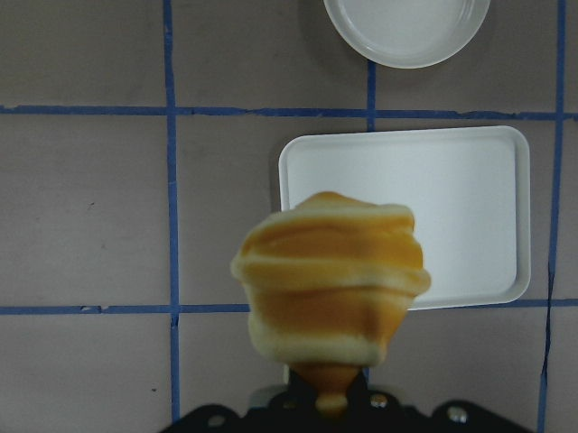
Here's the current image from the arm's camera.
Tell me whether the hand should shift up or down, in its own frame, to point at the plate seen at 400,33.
up
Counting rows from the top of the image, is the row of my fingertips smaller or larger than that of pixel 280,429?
smaller
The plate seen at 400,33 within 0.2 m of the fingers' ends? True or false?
false
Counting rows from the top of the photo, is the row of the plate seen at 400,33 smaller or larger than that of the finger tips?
smaller
